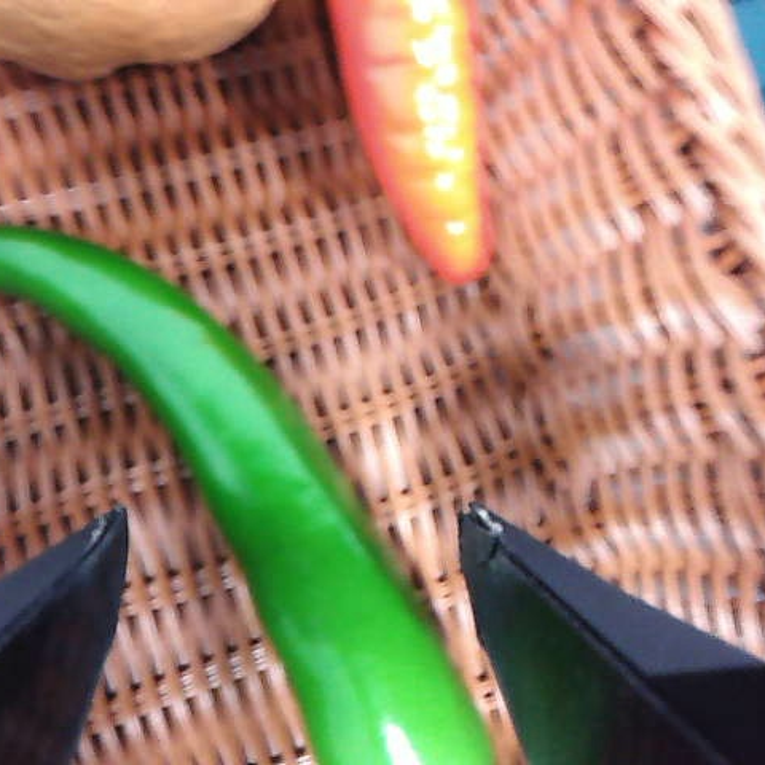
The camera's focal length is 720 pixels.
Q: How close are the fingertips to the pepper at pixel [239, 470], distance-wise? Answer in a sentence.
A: The Euclidean distance from the gripper fingertips to the pepper at pixel [239, 470] is 22 millimetres.
